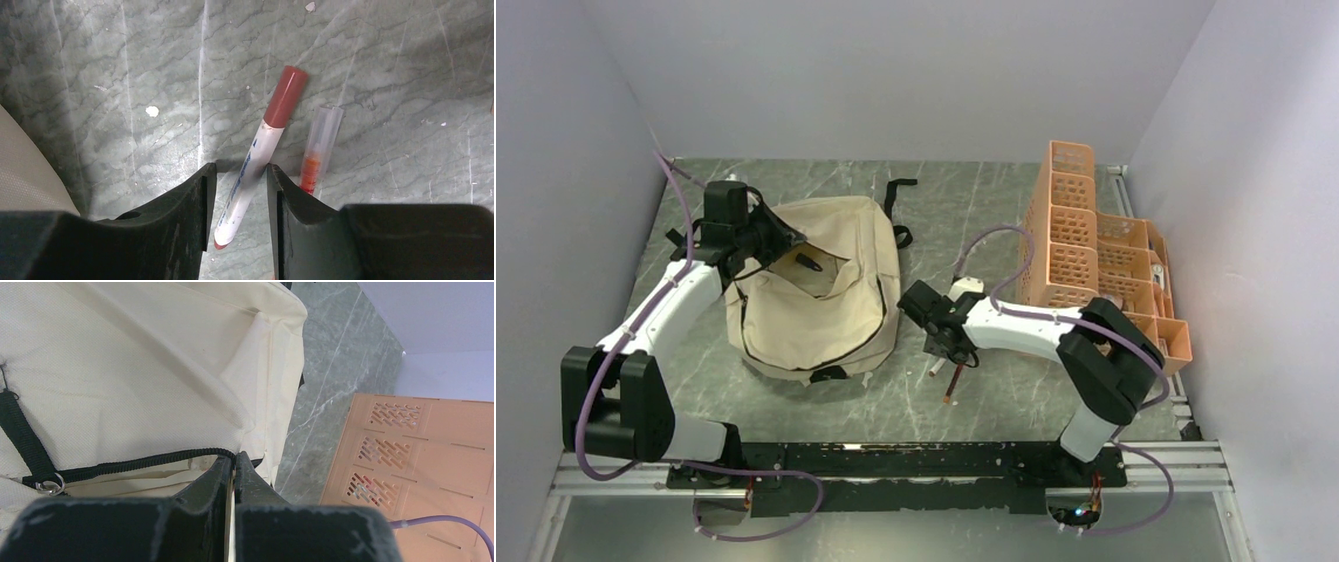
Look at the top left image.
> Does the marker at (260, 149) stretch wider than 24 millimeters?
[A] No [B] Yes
A
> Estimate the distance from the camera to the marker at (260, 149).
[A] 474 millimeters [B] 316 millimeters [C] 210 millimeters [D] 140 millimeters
D
